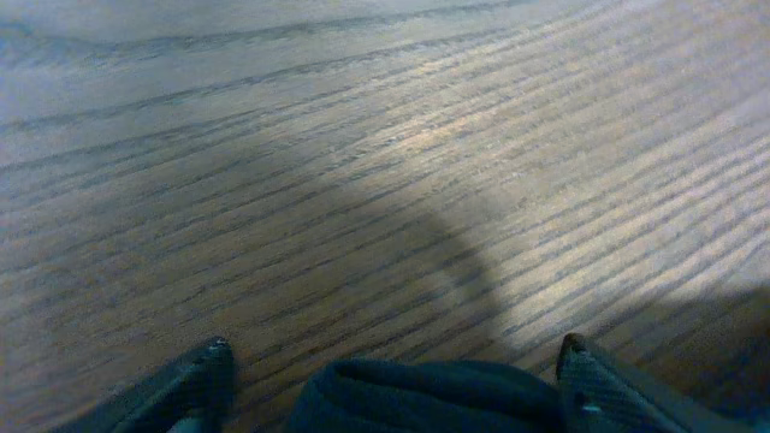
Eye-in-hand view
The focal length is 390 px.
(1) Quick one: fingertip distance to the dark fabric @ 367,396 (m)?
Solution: 0.012 m
